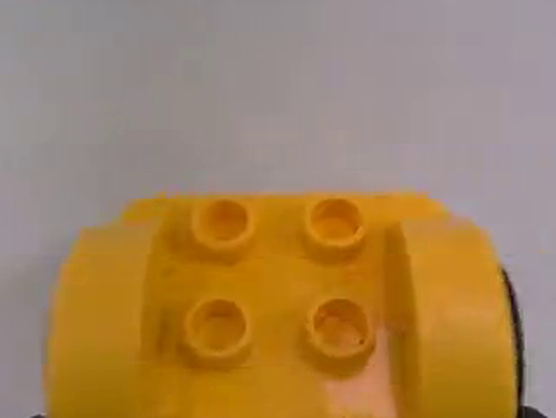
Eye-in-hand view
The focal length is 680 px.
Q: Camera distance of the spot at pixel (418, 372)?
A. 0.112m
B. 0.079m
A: B
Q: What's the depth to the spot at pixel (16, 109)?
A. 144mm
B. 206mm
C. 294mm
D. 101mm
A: A
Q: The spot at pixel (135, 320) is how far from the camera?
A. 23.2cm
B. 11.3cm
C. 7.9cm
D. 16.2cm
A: C
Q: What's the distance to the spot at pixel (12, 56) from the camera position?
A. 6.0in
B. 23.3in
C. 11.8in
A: A
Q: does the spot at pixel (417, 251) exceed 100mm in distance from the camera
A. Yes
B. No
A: B
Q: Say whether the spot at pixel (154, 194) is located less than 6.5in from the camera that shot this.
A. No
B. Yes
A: B
